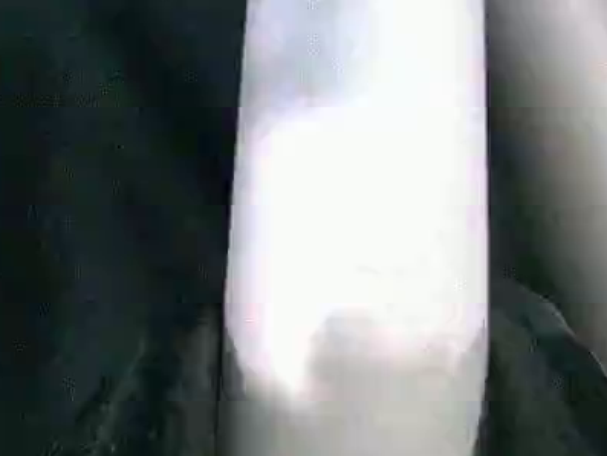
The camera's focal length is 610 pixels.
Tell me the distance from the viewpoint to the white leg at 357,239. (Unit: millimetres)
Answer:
86 millimetres.
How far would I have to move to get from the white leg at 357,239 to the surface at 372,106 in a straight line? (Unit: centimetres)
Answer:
2.1 centimetres.
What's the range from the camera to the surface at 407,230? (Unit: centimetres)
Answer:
8.7 centimetres.
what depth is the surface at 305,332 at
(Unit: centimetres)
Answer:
8.3 centimetres.
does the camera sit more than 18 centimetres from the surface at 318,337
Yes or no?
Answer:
No.
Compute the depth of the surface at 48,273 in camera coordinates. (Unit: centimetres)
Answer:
16.5 centimetres.
